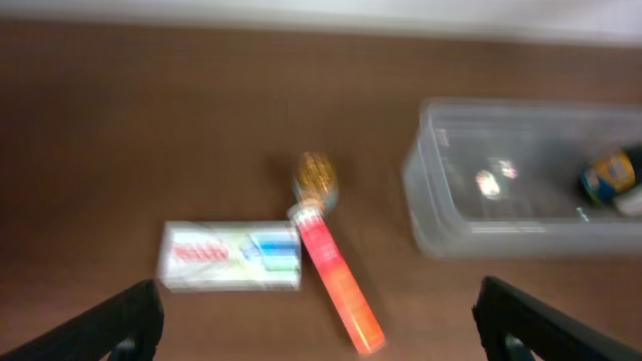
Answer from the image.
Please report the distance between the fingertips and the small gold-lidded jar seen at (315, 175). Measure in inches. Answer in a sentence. It's 9.5 in.
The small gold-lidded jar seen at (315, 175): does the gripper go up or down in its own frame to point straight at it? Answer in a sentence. Move the gripper down.
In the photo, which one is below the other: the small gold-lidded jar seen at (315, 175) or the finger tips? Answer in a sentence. In the photo, the finger tips are below the small gold-lidded jar seen at (315, 175).
